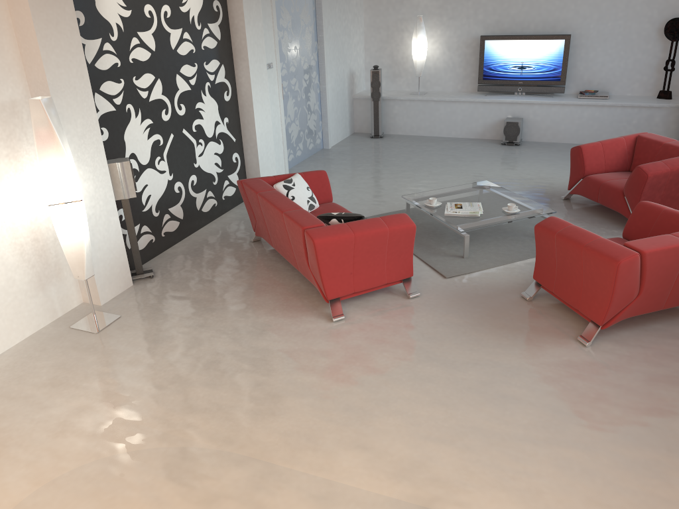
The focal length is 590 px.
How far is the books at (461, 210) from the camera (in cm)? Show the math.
Opposite edges: (444, 209), (483, 209)
Real size ≈ 38.2 cm
Size in the image = 483 - 444 = 39 px
Distance = focal length · real size / size in the image = 590 · 38.2 / 39 = 577.9 cm
